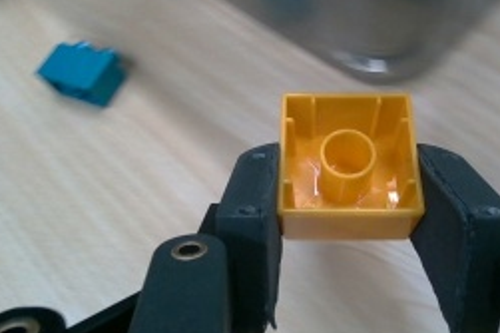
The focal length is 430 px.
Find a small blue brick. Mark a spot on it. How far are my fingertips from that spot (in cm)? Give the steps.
Where the fingertips would meet: pixel (345, 178), depth ≈ 11.2 cm
Small blue brick: pixel (80, 70), depth ≈ 18.7 cm
Ahead = object depth − fingertip depth = 18.7 − 11.2 = 7.5 cm
Right of the fingertips ≈ -10.9 cm
Down from the fingertips ≈ -4.2 cm
Total distance = √(ahead² + right² + down²) = √(7.5² + (-10.9)² + (-4.2)²) = 13.9 cm
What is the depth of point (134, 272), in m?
0.157
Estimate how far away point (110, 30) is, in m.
0.218
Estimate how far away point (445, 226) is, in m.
0.077
